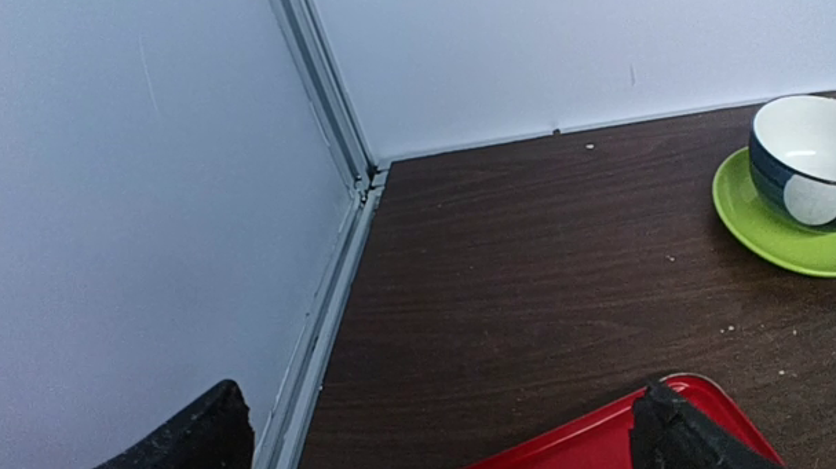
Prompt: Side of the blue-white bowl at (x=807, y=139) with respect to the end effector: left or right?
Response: right

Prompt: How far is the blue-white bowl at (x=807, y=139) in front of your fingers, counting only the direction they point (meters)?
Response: 0.202m

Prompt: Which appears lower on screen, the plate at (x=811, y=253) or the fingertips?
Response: the fingertips

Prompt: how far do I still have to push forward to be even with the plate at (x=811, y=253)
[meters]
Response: 0.130m

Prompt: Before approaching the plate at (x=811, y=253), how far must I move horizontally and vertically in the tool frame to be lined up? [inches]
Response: 9.7in right and 2.2in down

